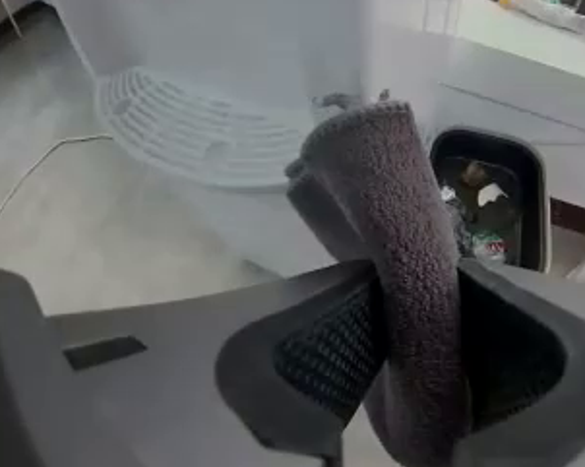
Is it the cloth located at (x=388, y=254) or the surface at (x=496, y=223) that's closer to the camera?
the cloth located at (x=388, y=254)
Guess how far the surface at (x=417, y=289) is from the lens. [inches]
roughly 3.6 inches
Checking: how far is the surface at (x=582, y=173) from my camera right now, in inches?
roughly 13.8 inches
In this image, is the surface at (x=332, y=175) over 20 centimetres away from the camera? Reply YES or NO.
NO
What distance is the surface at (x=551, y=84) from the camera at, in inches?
roughly 10.4 inches
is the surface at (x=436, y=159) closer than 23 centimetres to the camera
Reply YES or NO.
NO
